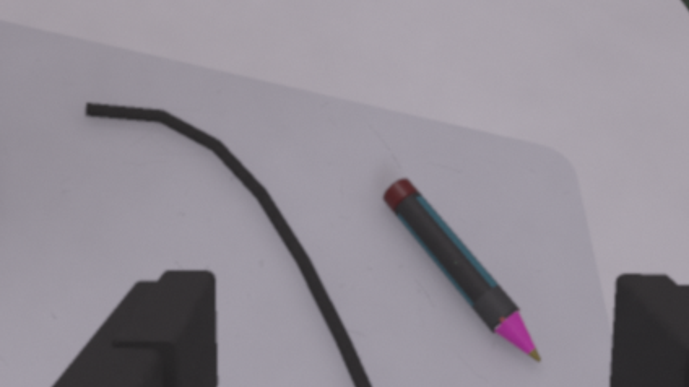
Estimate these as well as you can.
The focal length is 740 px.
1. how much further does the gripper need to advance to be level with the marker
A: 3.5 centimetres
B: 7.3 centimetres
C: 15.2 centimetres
C
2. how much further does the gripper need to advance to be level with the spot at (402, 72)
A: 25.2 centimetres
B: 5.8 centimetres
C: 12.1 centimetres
A
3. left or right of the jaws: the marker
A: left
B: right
B
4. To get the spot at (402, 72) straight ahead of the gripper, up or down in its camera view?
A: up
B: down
A
